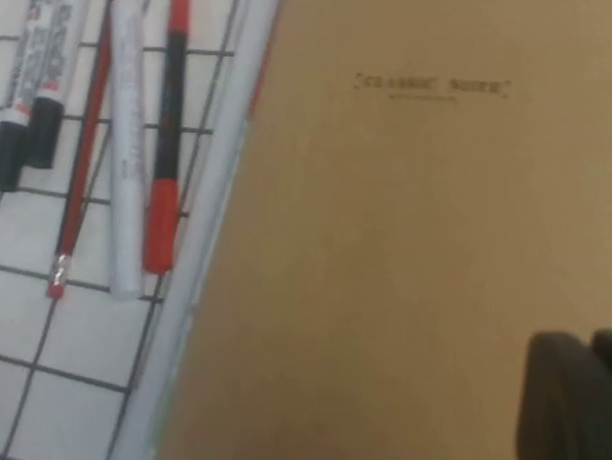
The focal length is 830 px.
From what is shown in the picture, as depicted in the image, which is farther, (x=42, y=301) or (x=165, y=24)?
(x=165, y=24)

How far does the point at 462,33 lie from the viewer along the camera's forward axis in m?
0.328

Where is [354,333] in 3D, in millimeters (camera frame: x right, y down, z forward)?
(17, 37, 300)

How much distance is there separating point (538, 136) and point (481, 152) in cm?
2.0

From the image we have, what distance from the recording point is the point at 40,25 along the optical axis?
40.6cm

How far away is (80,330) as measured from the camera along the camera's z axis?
1.158 feet

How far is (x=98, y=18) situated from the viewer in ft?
1.347

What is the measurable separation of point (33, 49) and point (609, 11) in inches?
10.18

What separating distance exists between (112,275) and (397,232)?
0.415 feet

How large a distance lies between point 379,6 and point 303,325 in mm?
136

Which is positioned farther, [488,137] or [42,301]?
[42,301]

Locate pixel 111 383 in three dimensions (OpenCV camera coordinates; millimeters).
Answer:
(-80, 63, 341)

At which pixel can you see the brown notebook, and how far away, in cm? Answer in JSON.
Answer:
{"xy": [426, 239], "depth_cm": 30.5}

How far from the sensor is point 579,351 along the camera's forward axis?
10.6 centimetres

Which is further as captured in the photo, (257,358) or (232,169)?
(232,169)

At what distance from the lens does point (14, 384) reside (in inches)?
13.90

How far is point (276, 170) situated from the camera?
0.334 metres

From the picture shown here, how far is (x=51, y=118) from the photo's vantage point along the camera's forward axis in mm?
388
